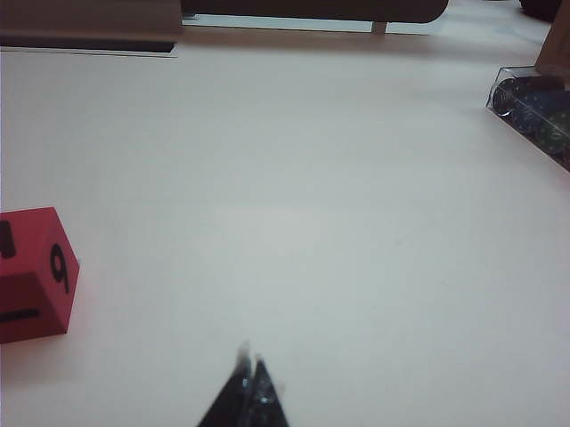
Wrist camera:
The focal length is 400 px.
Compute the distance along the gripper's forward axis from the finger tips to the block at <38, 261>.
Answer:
About 0.093 metres, forward only.
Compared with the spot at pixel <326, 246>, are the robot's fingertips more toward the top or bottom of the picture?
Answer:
The robot's fingertips are nearer the bottom of the picture than the spot at pixel <326, 246>.
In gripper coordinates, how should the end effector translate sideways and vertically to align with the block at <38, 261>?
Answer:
Move the gripper 0.117 metres to the left and 0.044 metres down.
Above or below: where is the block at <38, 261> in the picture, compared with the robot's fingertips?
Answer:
In the picture, the block at <38, 261> is above the robot's fingertips.
